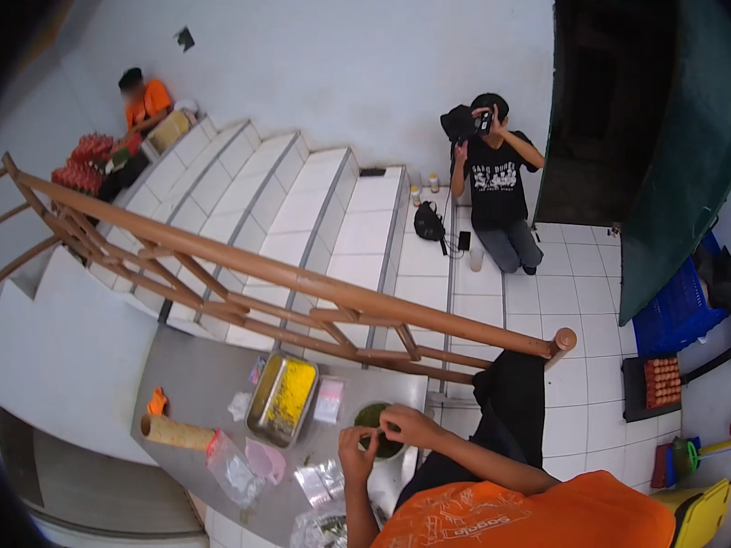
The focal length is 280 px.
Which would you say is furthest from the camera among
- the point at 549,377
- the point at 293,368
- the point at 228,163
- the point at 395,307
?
the point at 228,163

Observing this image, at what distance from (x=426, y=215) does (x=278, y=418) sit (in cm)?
131.0

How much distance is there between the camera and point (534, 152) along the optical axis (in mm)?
989

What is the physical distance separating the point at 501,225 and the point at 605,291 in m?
0.95

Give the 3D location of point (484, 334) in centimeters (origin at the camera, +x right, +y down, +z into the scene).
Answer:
(26.0, 13.4, 56.6)

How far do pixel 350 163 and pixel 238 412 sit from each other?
147.9cm

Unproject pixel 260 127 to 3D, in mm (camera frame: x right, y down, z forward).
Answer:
(-742, -1003, 1640)

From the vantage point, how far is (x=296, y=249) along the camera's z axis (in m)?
1.26

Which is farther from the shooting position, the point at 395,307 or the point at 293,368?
the point at 293,368

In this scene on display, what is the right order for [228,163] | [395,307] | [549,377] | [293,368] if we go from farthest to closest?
[228,163] > [549,377] > [293,368] > [395,307]

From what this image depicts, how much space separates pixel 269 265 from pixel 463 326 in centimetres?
41.3

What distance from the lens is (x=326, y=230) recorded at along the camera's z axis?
1399 millimetres

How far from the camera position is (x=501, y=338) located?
0.57m

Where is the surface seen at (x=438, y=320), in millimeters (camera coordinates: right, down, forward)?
(149, 95, 558)

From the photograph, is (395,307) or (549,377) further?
(549,377)

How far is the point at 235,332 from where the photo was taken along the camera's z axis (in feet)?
3.73

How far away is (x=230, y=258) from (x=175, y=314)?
2.458 feet

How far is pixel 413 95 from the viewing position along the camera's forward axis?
152.6cm

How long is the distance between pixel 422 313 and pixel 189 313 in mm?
941

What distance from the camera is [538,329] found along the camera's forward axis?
1407 millimetres

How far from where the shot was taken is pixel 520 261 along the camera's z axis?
1432mm

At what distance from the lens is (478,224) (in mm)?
1657

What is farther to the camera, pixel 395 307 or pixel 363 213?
pixel 363 213
